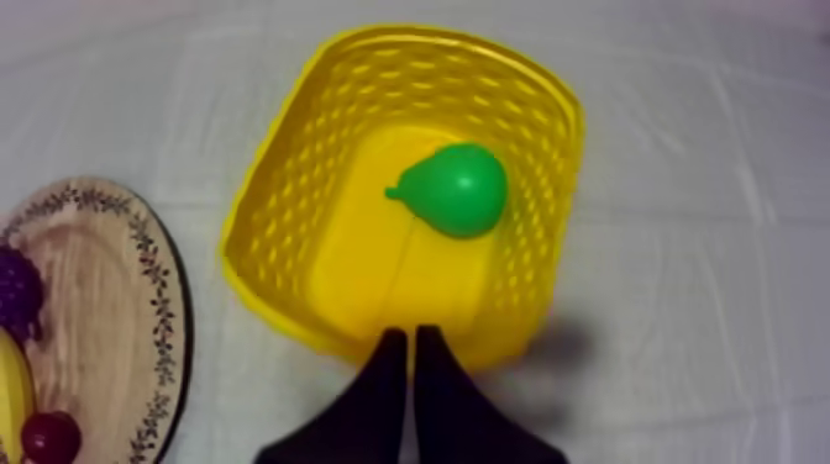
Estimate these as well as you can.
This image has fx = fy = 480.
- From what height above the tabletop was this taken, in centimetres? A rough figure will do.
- roughly 34 centimeters
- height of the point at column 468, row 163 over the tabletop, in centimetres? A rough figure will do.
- roughly 5 centimeters
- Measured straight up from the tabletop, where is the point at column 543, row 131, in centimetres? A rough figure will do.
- roughly 6 centimeters
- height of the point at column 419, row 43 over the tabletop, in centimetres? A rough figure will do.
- roughly 9 centimeters
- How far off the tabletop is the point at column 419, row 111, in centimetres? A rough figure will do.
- roughly 2 centimeters
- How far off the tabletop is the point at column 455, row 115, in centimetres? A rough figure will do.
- roughly 2 centimeters
